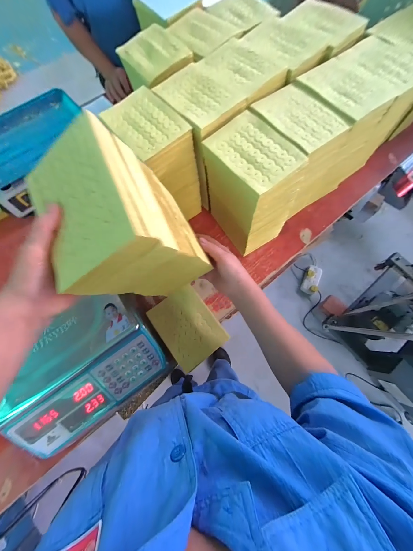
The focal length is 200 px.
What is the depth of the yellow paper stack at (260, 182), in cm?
45.8
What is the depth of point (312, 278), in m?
1.372
